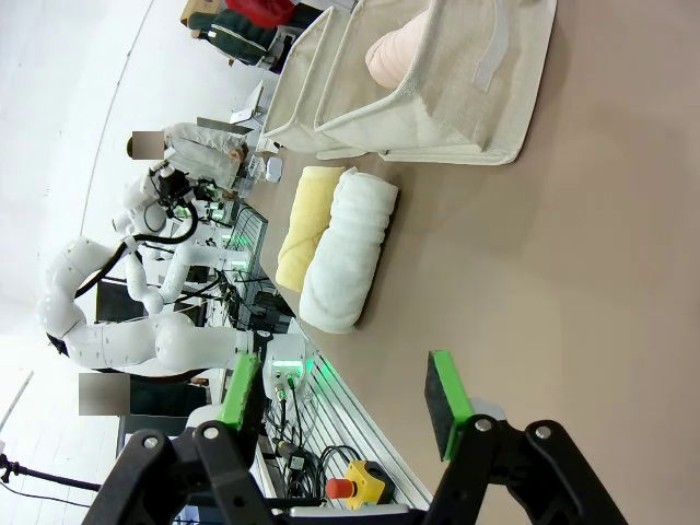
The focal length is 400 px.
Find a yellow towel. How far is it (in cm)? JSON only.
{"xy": [310, 218], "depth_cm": 64.8}
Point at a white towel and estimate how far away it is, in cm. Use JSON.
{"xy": [339, 278], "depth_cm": 49.3}
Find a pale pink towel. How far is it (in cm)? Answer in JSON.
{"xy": [389, 57], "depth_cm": 43.8}
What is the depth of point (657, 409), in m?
0.179
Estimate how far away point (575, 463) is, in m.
0.085
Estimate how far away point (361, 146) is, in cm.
47.3
